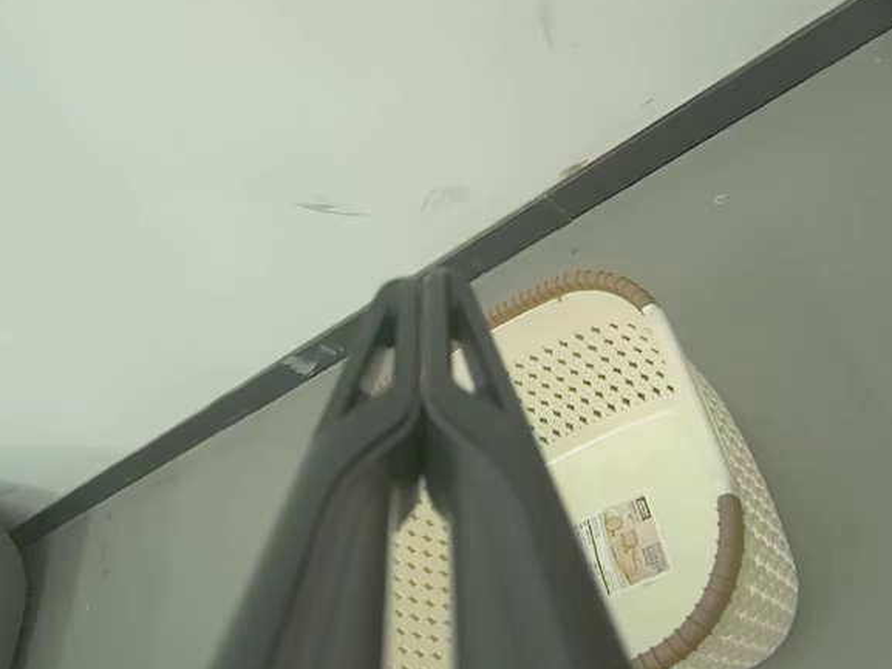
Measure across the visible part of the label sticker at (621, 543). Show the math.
True size: about 4.8 cm
Endpoints: (608, 509), (638, 585)
Apparent size = sqrt((638 - 608)^2 + (585 - 509)^2) = 82 px
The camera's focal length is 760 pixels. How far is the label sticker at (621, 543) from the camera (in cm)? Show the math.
Depth = focal length * true size / apparent size = 760 * 4.8 / 82 = 44.5 cm
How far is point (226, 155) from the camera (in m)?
0.621
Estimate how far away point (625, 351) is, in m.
0.487
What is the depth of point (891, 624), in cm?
37.4
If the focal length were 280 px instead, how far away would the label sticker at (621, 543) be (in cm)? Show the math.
Depth = focal length * true size / apparent size = 280 * 4.8 / 82 = 16.4 cm
